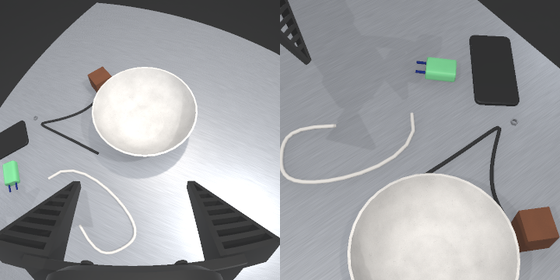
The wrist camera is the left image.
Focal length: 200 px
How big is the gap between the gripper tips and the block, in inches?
12.8
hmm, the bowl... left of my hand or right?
right
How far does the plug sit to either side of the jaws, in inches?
9.9 left
